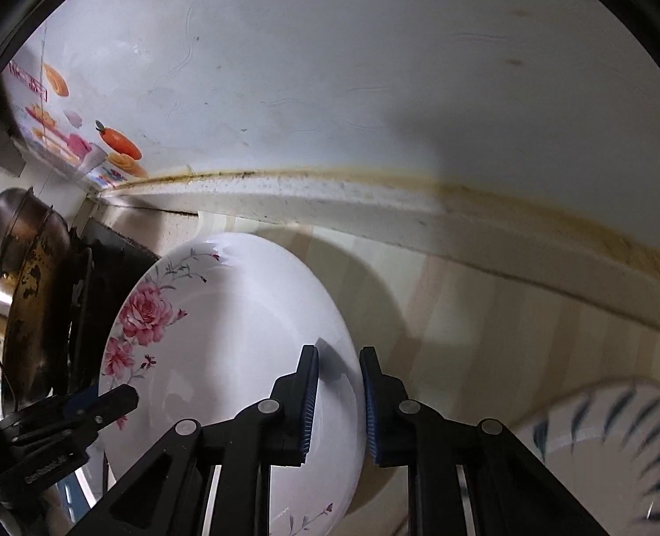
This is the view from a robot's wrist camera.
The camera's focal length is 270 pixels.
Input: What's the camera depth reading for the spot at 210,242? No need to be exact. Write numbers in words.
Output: fourteen centimetres
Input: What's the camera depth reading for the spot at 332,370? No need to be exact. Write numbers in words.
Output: ten centimetres
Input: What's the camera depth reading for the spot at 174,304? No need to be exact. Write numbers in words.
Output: sixteen centimetres
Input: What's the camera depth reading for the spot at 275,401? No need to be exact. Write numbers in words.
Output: seven centimetres
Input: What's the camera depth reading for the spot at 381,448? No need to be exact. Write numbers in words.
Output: six centimetres
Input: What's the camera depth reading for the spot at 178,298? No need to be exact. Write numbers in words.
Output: sixteen centimetres
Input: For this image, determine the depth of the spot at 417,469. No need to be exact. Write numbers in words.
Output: five centimetres
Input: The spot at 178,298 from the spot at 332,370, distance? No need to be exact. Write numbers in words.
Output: twelve centimetres
